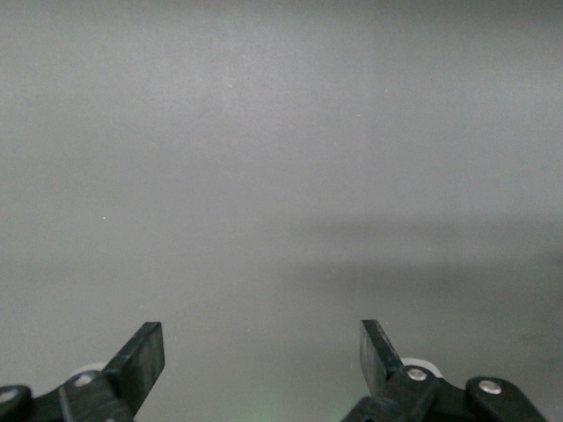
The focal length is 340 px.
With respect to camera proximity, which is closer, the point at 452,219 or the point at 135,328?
the point at 452,219

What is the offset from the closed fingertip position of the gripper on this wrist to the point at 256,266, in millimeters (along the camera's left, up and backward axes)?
(36, -24, -405)

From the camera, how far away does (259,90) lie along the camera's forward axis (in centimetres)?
50.7

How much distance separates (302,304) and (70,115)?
0.482 m

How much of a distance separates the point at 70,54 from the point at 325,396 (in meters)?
0.706

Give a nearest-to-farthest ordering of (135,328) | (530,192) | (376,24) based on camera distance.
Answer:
1. (376,24)
2. (530,192)
3. (135,328)

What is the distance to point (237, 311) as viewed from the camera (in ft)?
1.934

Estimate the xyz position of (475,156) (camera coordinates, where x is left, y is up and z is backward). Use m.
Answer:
(-0.287, 0.088, -0.509)

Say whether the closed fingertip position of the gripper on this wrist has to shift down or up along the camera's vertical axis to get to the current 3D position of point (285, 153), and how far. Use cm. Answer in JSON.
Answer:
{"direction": "up", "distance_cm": 15.7}

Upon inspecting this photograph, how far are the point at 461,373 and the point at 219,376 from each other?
16.88 inches

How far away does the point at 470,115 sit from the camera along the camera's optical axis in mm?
497

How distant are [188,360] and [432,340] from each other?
43.2 cm

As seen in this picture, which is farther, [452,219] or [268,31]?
[452,219]

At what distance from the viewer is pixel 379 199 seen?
0.532 meters

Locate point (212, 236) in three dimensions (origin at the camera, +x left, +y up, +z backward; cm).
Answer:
(11.8, -3.6, -56.2)

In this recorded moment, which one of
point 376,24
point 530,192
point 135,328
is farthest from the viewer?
point 135,328

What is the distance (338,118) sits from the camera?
509 mm

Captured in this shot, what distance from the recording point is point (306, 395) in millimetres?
618

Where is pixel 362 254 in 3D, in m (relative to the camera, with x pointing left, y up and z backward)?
(-0.127, -0.064, -0.553)

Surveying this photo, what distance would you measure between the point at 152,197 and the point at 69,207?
0.146m

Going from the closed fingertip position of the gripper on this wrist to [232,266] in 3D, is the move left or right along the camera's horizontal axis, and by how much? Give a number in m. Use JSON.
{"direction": "left", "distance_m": 0.076}

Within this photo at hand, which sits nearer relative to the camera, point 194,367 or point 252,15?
point 252,15

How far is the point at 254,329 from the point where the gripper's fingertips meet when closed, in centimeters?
45.4

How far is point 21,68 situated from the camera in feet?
1.711

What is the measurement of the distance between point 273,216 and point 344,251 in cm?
12.8

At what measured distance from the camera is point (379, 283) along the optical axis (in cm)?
56.2

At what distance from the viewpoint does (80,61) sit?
1.685ft
